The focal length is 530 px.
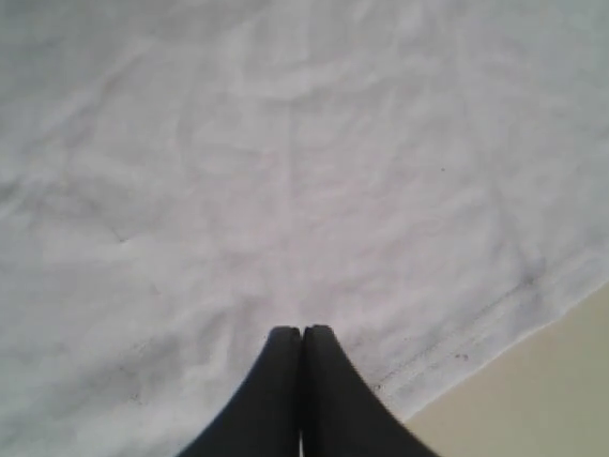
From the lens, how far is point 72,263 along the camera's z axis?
0.637 ft

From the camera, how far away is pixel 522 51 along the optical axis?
0.766ft

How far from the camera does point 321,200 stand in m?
0.215

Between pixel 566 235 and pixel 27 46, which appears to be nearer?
pixel 27 46

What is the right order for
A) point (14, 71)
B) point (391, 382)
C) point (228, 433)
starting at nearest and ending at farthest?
point (228, 433) < point (14, 71) < point (391, 382)

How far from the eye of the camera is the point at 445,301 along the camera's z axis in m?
0.229

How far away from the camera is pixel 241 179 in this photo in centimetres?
20.8

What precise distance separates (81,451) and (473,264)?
173mm

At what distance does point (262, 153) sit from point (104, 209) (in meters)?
0.063

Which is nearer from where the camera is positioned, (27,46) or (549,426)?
(27,46)

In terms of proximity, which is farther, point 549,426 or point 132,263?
point 549,426

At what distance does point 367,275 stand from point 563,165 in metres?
0.103

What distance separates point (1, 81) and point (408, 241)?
0.166 meters

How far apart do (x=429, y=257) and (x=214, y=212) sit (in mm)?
93

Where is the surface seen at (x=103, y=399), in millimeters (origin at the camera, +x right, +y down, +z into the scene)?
(-75, 64, 198)

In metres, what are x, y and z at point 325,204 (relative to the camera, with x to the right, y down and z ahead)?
(0.009, -0.010, 0.216)

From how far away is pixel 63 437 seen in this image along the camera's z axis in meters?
0.195

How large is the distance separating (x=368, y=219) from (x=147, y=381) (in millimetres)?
108

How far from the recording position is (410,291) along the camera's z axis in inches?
8.87

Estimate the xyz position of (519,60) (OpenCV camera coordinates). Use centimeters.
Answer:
(9.4, -7.4, 23.3)

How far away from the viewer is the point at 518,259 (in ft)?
0.774

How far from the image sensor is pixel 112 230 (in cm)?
19.7

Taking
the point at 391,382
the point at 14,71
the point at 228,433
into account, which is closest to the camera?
the point at 228,433
